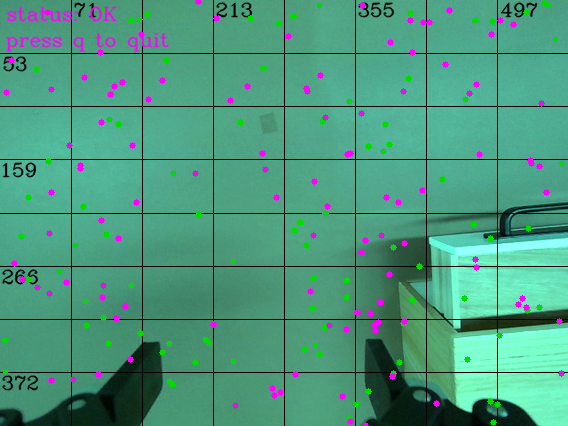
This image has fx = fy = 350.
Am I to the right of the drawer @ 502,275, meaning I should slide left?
no
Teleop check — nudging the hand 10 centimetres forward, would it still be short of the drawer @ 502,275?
yes
